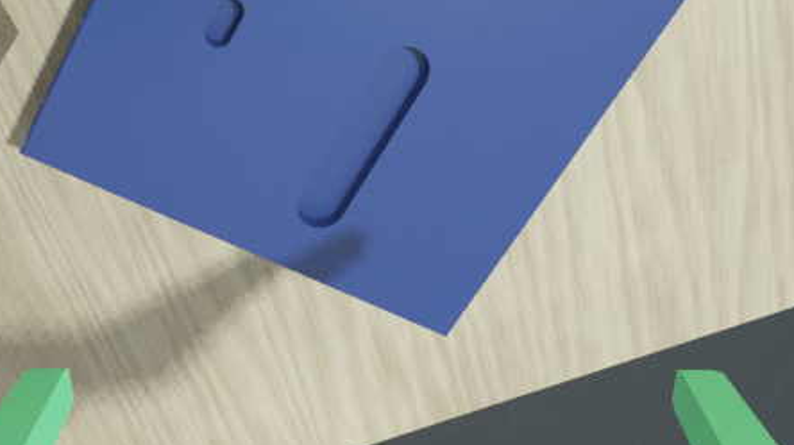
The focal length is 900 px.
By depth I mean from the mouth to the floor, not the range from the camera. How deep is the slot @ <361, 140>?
about 5 mm
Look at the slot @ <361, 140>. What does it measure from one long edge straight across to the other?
about 12 mm
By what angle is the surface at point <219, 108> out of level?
about 0 degrees
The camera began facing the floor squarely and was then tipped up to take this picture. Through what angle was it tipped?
about 30 degrees
